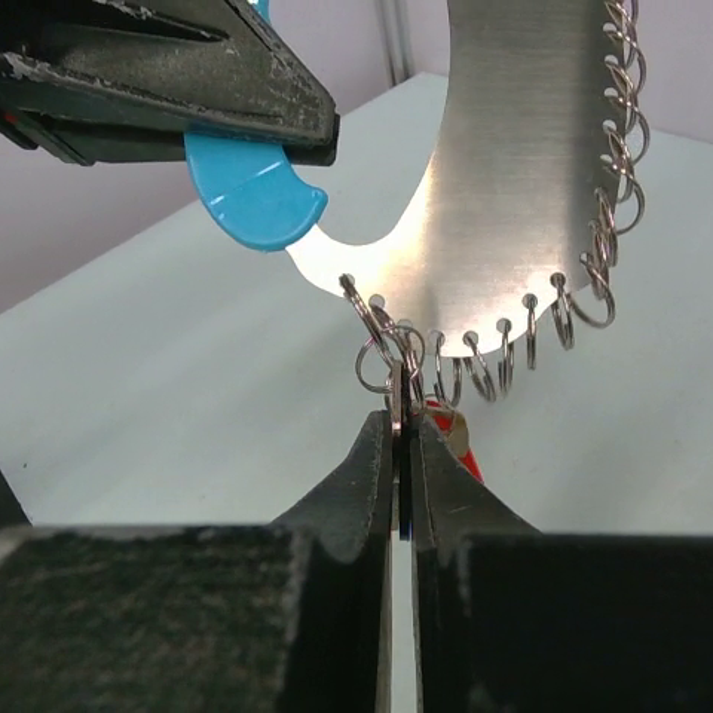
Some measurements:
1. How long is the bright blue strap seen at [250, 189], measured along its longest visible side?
0.038m
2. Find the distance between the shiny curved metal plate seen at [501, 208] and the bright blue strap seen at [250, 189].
0.068m
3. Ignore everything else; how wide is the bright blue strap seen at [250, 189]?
0.026m
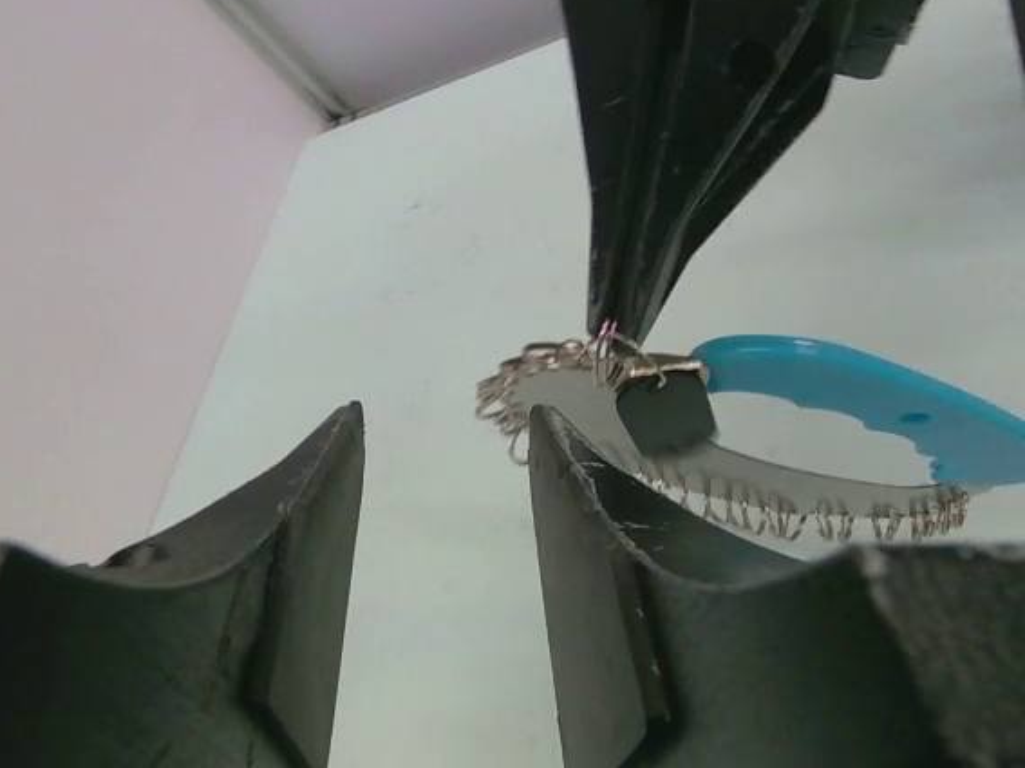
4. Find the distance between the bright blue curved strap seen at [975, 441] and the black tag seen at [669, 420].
0.082m
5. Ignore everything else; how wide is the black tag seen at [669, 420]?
0.023m
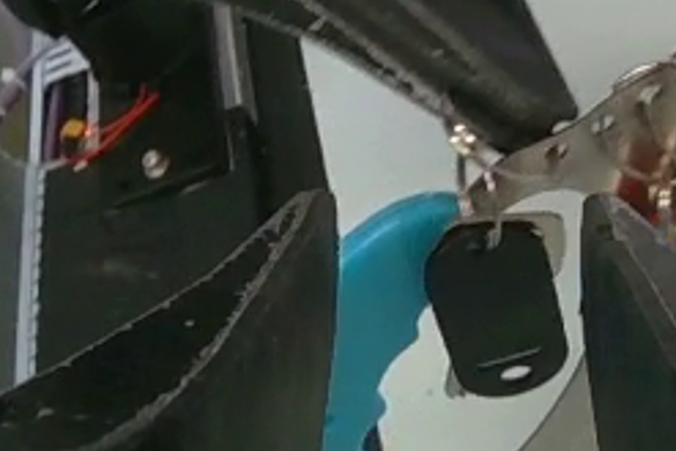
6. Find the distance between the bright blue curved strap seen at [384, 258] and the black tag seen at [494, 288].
0.020m
